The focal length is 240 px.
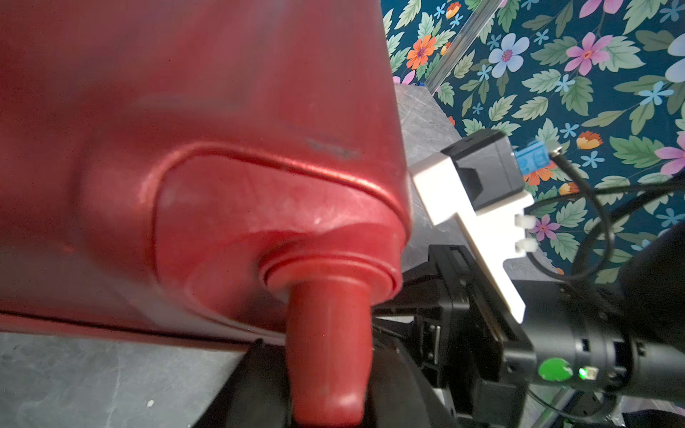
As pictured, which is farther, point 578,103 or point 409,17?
point 409,17

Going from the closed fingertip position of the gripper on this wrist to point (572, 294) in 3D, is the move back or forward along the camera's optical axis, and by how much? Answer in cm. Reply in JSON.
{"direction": "forward", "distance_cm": 3.5}

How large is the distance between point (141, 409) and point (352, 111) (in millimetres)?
297

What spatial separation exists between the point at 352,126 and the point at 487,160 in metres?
0.09

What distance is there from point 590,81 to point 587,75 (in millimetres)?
12

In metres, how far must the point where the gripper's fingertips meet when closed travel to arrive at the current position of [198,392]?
0.22

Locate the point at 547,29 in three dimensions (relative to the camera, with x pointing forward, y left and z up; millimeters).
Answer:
(524, -482, 388)

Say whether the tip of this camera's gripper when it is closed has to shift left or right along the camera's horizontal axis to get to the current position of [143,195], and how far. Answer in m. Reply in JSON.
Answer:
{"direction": "left", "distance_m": 0.038}

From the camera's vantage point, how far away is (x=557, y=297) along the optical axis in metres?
0.13

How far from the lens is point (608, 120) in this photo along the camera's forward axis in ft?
1.56

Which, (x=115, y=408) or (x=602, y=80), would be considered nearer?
(x=115, y=408)

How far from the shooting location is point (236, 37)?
0.214 feet

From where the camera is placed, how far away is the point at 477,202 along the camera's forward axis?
12.3 centimetres

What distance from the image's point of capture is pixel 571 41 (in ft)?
1.63

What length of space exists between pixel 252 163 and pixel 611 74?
74.6 cm

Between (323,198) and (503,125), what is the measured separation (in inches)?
30.05

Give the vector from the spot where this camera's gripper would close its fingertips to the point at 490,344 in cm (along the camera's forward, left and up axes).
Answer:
(1.6, -7.6, -0.5)

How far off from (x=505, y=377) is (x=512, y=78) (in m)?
0.73

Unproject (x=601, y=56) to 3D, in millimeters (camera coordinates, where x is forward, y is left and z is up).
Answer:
(471, -539, 297)

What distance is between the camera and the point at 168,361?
0.764 ft

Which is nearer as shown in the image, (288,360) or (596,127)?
(288,360)

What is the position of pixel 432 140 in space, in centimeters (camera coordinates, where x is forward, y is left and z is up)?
(61.1, -26.2, 18.2)

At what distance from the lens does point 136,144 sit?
48 millimetres

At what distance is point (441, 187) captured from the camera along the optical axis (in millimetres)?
122

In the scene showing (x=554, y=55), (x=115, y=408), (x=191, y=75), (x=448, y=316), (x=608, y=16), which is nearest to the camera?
(x=191, y=75)

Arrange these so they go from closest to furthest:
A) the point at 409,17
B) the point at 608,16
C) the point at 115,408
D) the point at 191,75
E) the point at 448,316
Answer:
1. the point at 191,75
2. the point at 448,316
3. the point at 115,408
4. the point at 608,16
5. the point at 409,17

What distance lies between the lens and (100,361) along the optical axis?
216 mm
